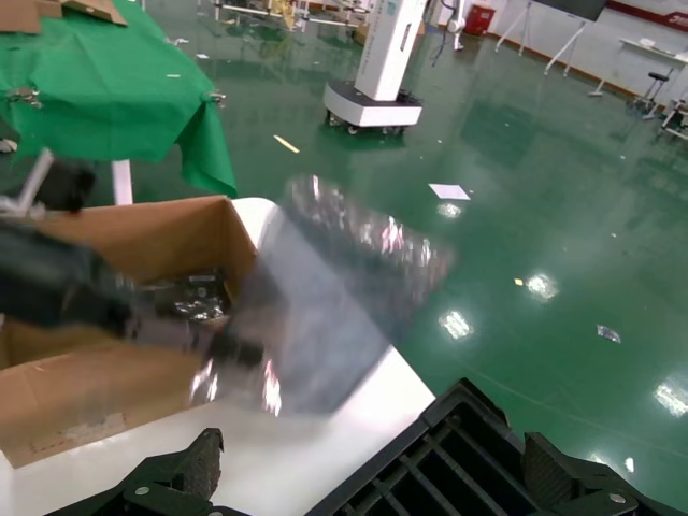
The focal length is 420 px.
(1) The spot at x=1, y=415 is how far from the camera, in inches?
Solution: About 14.8 inches.
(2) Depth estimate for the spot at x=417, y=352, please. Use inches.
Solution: Close to 67.0 inches.
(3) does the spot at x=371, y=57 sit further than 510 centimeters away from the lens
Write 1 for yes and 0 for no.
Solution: 0
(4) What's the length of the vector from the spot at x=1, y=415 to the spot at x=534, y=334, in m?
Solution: ~1.977 meters
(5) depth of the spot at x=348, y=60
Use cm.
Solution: Depth: 471.7 centimeters.
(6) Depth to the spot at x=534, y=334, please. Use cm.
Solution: It's about 194.5 centimeters away.
